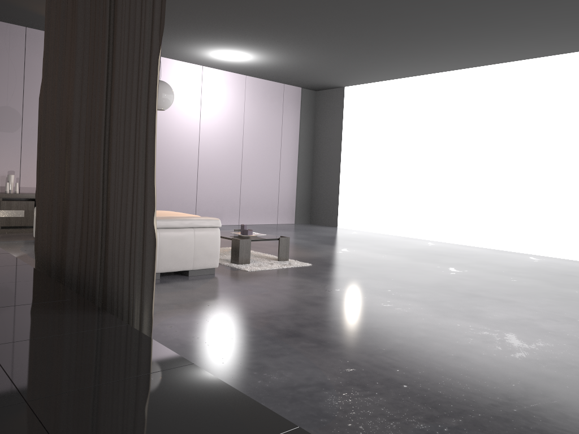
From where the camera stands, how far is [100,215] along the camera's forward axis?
269 cm

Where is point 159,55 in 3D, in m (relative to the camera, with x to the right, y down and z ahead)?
(-0.57, -0.60, 2.21)

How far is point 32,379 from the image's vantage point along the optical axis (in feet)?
4.75

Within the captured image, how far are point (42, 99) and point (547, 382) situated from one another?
3.56 metres

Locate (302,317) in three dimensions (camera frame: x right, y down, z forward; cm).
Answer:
(9, 85, 339)

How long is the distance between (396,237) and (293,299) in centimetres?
561

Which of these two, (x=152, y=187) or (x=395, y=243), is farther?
(x=395, y=243)

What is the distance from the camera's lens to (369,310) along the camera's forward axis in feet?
12.0

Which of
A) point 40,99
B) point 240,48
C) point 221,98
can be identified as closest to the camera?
point 40,99

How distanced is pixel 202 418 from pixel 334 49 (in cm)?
711

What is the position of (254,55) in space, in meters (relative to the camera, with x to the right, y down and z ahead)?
(-0.59, -2.29, 8.38)

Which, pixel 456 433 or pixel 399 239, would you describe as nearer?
pixel 456 433

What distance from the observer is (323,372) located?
242 cm

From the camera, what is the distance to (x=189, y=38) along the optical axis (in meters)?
7.53

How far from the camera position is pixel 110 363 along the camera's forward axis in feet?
5.26

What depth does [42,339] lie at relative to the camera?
5.89ft

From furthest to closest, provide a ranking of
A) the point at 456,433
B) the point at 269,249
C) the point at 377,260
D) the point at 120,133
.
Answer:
the point at 269,249 → the point at 377,260 → the point at 120,133 → the point at 456,433

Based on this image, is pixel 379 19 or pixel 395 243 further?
pixel 395 243

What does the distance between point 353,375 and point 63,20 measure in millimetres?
2824

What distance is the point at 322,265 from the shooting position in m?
5.57

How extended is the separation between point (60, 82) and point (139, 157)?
1.39 meters

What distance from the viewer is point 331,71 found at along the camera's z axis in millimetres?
9265

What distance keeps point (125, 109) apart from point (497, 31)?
18.4ft
